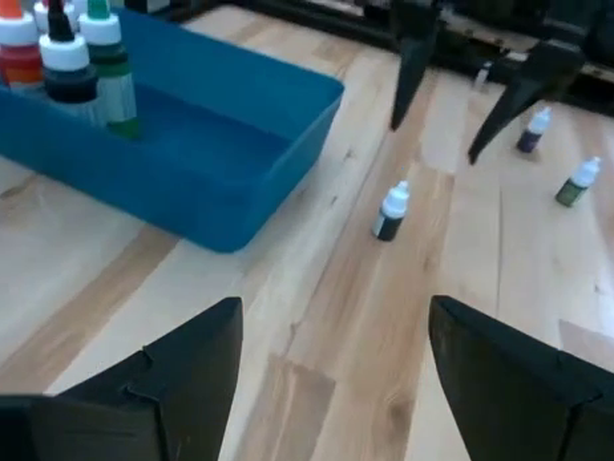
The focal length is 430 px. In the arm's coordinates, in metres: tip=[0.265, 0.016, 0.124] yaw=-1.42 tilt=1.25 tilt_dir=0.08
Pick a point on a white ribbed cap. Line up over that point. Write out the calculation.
White ribbed cap: pixel (12, 31)
Where the gripper would land: below the picture
Gap right in the picture ≈ -0.197 m
Gap up in the picture ≈ 0.231 m
Picture right, in the arm's axes = (cos(yaw), sin(yaw)) = (cos(-1.42), sin(-1.42)) = (0.150, -0.989)
Picture up, in the arm's axes = (-sin(yaw), cos(yaw)) = (0.989, 0.150)
Move = gap right · picture right + gap up · picture up = -0.197 · (0.150, -0.989) + 0.231 · (0.989, 0.150) = (0.199, 0.229) m
Goal = tip + move = (0.265, 0.016) + (0.199, 0.229) = (0.464, 0.245) m
Length of the move = √(0.199² + 0.229²) = 0.303 m
Lined up to begin with (within 0.02 m)? 0.303 ≥ 0.02, so no
